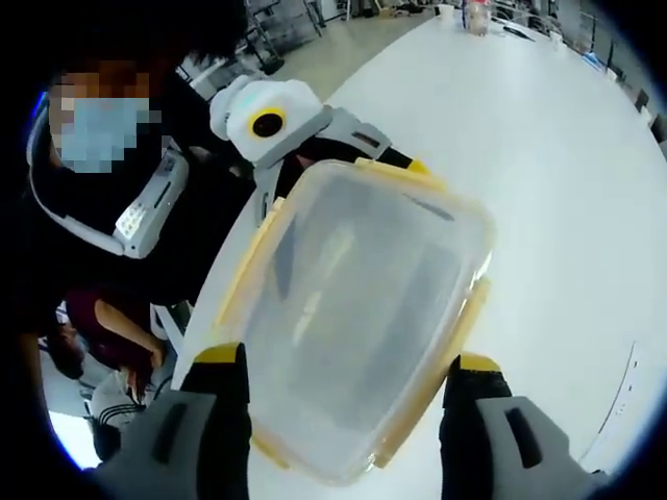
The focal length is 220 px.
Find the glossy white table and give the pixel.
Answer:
(563,177)

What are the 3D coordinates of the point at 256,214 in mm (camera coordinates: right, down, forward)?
(-88, -40, 205)

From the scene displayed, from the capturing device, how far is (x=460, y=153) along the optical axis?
0.22 meters

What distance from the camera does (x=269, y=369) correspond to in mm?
198

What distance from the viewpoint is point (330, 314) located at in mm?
200

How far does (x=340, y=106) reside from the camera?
305 millimetres

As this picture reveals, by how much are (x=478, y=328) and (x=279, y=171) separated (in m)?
0.23

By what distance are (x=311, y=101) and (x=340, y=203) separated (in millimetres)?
118

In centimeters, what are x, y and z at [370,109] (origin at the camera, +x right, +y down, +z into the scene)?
(3.9, -22.0, 28.2)

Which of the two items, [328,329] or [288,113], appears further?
[328,329]

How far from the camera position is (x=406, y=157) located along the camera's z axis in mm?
158

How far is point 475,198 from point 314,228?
0.18 m

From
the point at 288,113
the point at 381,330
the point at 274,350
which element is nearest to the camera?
the point at 288,113

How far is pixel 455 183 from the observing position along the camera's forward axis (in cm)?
20.6

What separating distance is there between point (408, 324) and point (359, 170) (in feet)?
0.43

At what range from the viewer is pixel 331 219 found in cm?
23.3

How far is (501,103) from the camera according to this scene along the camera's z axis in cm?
22.4

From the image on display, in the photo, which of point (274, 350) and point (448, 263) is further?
point (274, 350)
